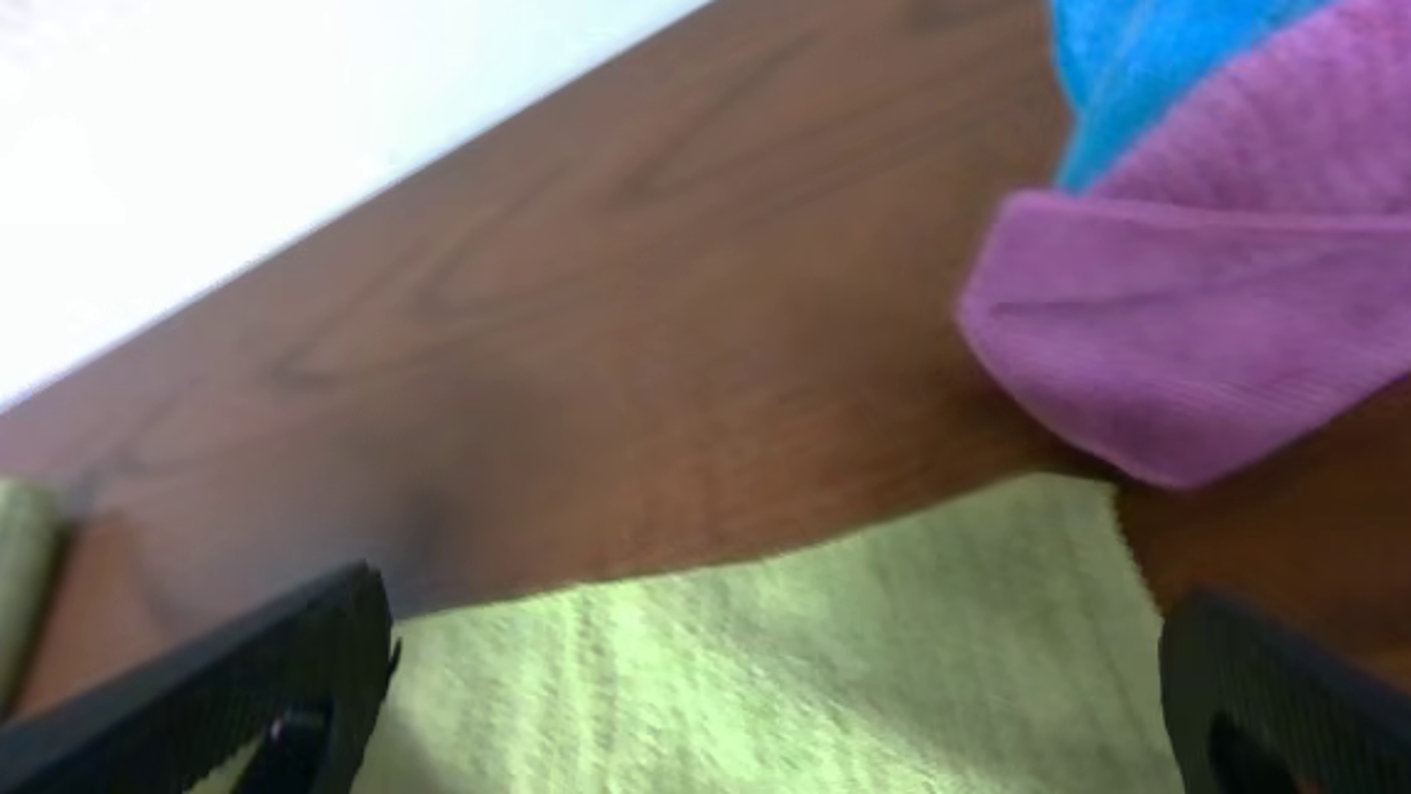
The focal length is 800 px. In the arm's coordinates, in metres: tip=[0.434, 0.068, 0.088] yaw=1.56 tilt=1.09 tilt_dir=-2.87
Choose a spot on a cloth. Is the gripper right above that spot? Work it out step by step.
Cloth: pixel (1323, 227)
Spot straight below the gripper: (984, 744)
Error right in the image ≈ 0.087 m
Error up in the image ≈ 0.081 m
Image right, in the arm's axes = (cos(yaw), sin(yaw)) = (cos(1.56), sin(1.56)) = (0.011, 1.000)
Image up, in the arm's axes = (-sin(yaw), cos(yaw)) = (-1.000, 0.011)
Move = error right · image right + error up · image up = 0.087 · (0.011, 1.000) + 0.081 · (-1.000, 0.011) = (-0.080, 0.088) m
Target = tip + move = (0.434, 0.068) + (-0.080, 0.088) = (0.354, 0.156) m
Length of the move = √((-0.080)² + 0.088²) = 0.119 m
Lined up (within 0.02 m)? 0.119 ≥ 0.02, so no
